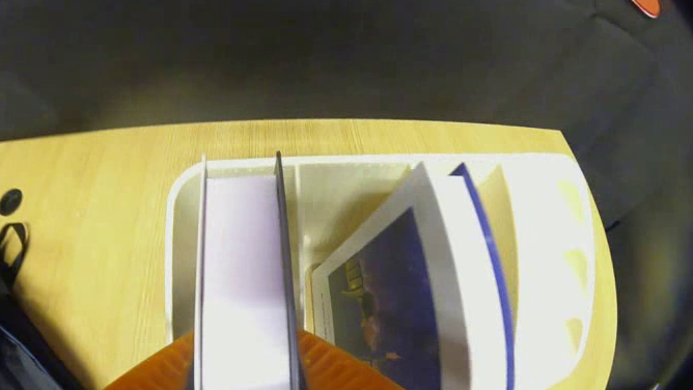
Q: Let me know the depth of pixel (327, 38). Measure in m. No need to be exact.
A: 0.27
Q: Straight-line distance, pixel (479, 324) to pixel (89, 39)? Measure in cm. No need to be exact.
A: 37
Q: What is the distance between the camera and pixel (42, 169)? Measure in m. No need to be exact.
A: 0.33
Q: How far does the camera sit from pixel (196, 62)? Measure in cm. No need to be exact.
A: 27
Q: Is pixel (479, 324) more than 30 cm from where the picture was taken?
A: nope
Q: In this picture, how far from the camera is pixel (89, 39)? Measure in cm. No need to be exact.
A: 19
